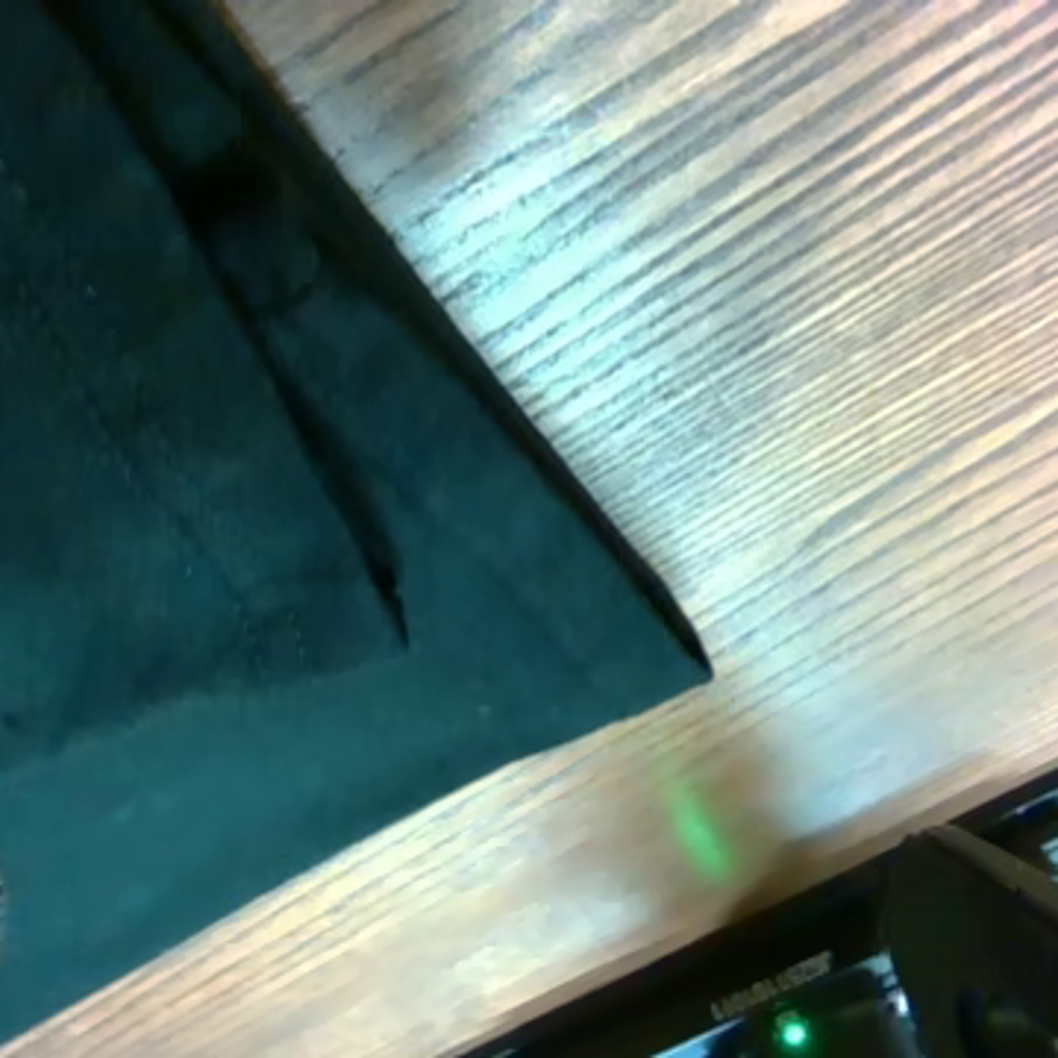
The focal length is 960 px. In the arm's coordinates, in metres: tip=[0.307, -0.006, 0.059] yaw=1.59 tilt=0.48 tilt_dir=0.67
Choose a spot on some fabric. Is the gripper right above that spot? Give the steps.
Fabric: at (57, 530)
Going straight down, the gripper lands at: (314, 468)
Error right in the image ≈ -0.036 m
Error up in the image ≈ -0.002 m
Image right, in the arm's axes = (cos(yaw), sin(yaw)) = (cos(1.59), sin(1.59)) = (-0.019, 1.000)
Image up, in the arm's axes = (-sin(yaw), cos(yaw)) = (-1.000, -0.019)
Move = error right × image right + error up × image up = -0.036 × (-0.019, 1.000) + (-0.002) × (-1.000, -0.019) = (0.003, -0.036) m
New position = tip + move = (0.307, -0.006) + (0.003, -0.036) = (0.310, -0.042) m
Length of the move = √(0.003² + (-0.036)²) = 0.036 m
Lined up (within 0.02 m)? 0.036 ≥ 0.02, so no
